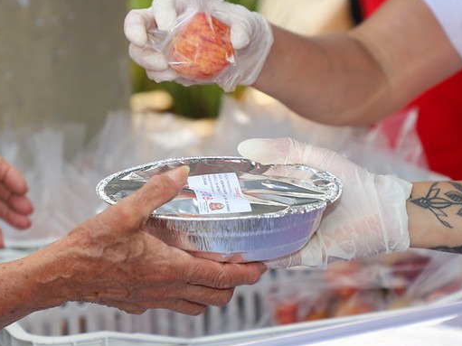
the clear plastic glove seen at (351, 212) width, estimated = 4.2 in.
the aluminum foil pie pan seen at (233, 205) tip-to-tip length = 7.0 in.
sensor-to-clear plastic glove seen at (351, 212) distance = 45.6 in.
